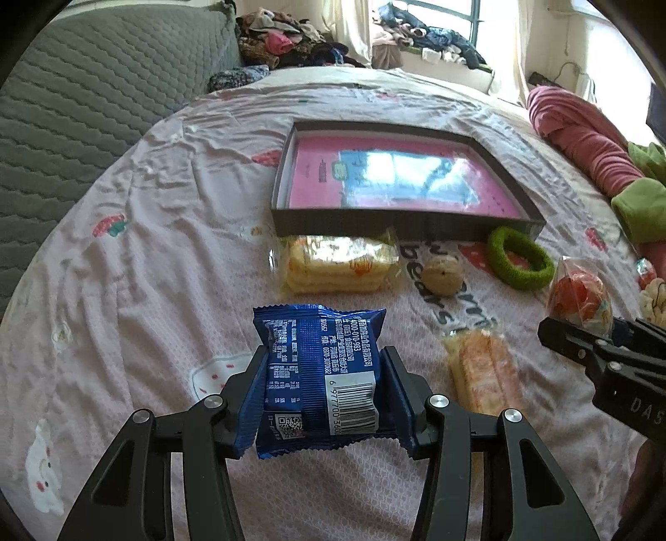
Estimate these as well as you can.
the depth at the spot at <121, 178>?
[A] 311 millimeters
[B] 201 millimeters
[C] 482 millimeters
[A]
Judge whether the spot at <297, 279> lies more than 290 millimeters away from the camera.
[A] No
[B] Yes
[A]
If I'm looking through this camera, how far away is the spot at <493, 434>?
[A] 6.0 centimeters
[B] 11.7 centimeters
[A]
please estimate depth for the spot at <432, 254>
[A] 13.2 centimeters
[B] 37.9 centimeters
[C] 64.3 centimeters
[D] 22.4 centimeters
[D]
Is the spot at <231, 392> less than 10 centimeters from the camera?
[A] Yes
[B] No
[A]
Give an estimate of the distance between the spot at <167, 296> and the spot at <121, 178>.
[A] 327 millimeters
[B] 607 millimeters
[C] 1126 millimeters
[A]
